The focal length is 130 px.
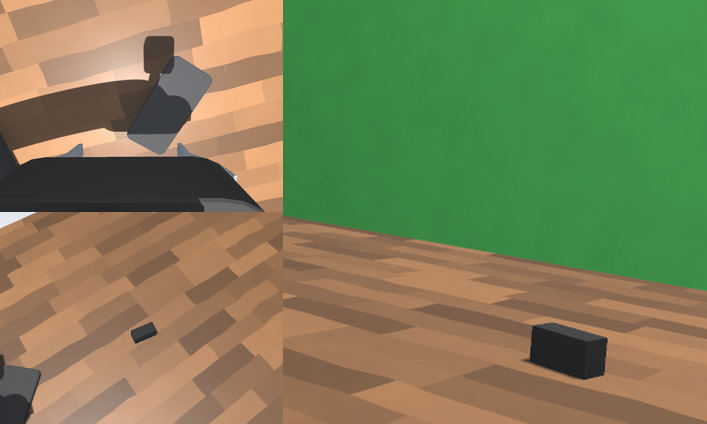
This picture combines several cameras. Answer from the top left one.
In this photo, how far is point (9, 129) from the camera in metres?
0.213

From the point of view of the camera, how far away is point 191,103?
0.193 m

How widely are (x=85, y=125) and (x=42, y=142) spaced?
8.2cm

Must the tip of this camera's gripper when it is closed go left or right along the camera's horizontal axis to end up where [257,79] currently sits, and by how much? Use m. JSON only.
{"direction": "right", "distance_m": 0.186}

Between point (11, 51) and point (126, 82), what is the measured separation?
172 millimetres

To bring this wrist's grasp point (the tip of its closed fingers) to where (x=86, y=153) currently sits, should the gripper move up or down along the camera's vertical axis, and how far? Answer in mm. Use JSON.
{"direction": "down", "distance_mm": 35}

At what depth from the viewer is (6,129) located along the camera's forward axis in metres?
0.213

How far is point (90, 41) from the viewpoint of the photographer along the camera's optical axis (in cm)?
18.4

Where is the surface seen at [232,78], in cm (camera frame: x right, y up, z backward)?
(13.6, 4.2, -19.3)

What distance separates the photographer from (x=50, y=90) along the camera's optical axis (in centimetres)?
19.9

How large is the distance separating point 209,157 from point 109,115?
0.184 metres

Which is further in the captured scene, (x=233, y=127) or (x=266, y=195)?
(x=266, y=195)

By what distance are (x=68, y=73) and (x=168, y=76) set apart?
0.488 feet

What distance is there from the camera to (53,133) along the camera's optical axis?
213mm

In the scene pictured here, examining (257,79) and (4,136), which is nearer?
(257,79)

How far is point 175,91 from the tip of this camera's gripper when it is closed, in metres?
0.106

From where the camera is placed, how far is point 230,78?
19.3cm

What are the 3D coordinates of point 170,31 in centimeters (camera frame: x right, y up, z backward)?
(4.1, 10.4, -18.1)

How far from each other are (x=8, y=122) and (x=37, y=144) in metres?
0.058

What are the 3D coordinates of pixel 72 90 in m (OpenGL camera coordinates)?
(-0.107, 0.024, -0.199)

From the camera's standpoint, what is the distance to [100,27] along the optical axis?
0.181 metres

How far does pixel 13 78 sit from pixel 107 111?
149 mm

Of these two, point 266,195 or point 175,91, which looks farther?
point 266,195

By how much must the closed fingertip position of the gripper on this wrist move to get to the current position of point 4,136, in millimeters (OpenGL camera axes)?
(-216, -6, -80)

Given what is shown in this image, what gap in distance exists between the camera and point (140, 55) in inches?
7.38
